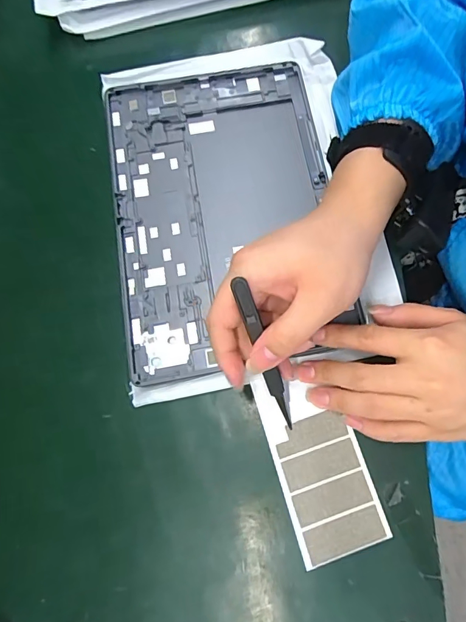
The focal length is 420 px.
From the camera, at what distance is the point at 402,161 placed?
25.7 centimetres

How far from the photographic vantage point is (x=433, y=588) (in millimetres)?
240

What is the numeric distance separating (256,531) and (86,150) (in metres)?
0.327

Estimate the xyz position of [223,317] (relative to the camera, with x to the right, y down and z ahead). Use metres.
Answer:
(-0.003, 0.004, 0.245)

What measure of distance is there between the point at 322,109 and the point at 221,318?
0.229m

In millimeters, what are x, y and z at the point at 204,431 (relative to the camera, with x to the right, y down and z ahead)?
(-17, 83, 292)

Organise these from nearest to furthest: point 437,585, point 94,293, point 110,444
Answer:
point 437,585, point 110,444, point 94,293

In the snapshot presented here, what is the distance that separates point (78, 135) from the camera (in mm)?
382

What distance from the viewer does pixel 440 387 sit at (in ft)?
0.767

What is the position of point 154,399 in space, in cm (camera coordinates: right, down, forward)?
(-5.1, 6.1, 29.9)

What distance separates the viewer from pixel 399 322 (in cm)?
27.4

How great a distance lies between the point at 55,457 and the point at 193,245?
0.175 meters

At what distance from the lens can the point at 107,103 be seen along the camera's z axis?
1.239 ft

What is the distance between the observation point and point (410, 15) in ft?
0.841

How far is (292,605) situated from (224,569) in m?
0.047

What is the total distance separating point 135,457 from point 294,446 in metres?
0.107

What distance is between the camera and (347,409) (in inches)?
10.53

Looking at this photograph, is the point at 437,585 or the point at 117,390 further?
the point at 117,390

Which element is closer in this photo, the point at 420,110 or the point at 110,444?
the point at 420,110

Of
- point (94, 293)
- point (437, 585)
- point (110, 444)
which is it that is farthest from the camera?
point (94, 293)

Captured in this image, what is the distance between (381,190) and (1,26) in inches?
15.53

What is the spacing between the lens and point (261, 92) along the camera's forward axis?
0.362 meters

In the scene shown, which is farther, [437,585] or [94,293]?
[94,293]
